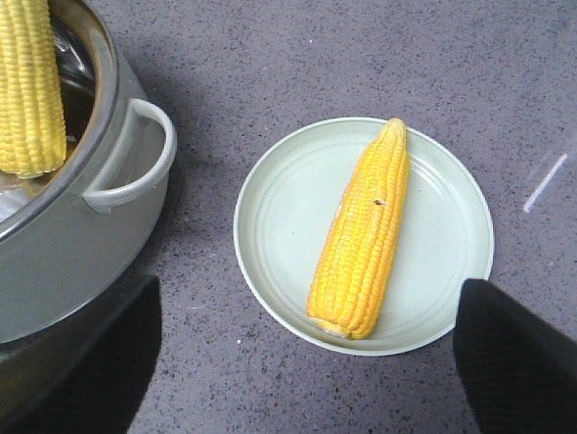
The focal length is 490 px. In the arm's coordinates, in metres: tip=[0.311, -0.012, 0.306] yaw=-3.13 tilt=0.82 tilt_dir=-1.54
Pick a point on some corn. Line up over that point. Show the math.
Corn: at (355, 265)
Spot straight below the gripper: (311, 388)
Offset right in the picture ~ 0.029 m
Offset up in the picture ~ 0.074 m
Picture right, in the arm's axes = (cos(yaw), sin(yaw)) = (cos(-3.13), sin(-3.13)) = (-1.000, -0.012)
Picture up, in the arm's axes = (-sin(yaw), cos(yaw)) = (0.012, -1.000)
Move = offset right * picture right + offset up * picture up = 0.029 * (-1.000, -0.012) + 0.074 * (0.012, -1.000) = (-0.028, -0.074) m
New position = tip + move = (0.311, -0.012) + (-0.028, -0.074) = (0.283, -0.086) m
Length of the move = sqrt((-0.028)**2 + (-0.074)**2) = 0.079 m
Lined up already (within 0.02 m)? 0.079 >= 0.02, so no
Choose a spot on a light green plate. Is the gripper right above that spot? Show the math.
Light green plate: at (289, 196)
Spot straight below the gripper: (311, 388)
Offset right in the picture ~ -0.019 m
Offset up in the picture ~ 0.143 m
Picture right, in the arm's axes = (cos(yaw), sin(yaw)) = (cos(-3.13), sin(-3.13)) = (-1.000, -0.012)
Picture up, in the arm's axes = (-sin(yaw), cos(yaw)) = (0.012, -1.000)
Move = offset right * picture right + offset up * picture up = -0.019 * (-1.000, -0.012) + 0.143 * (0.012, -1.000) = (0.021, -0.143) m
New position = tip + move = (0.311, -0.012) + (0.021, -0.143) = (0.332, -0.155) m
Length of the move = sqrt(0.021**2 + (-0.143)**2) = 0.145 m
Lined up (within 0.02 m)? 0.145 >= 0.02, so no
